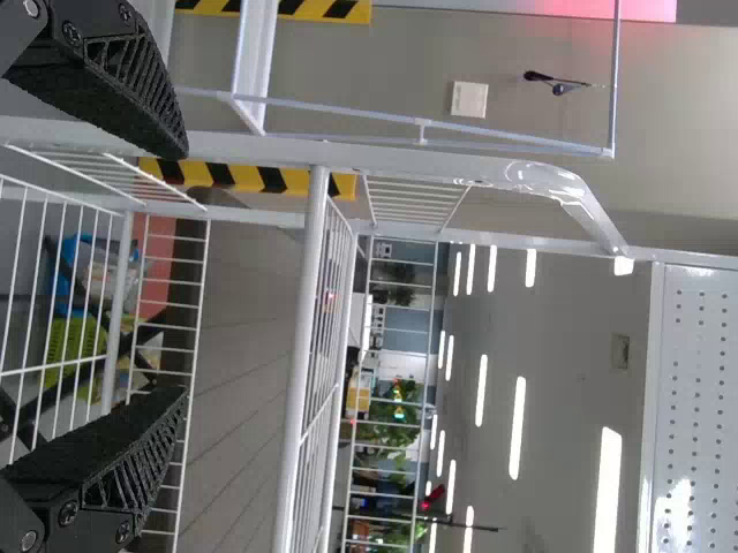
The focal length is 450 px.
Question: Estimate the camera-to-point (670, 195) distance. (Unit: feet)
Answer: That's 4.8 ft.

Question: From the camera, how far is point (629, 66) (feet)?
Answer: 5.0 ft from the camera.

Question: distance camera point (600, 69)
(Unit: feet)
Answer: About 5.0 ft.

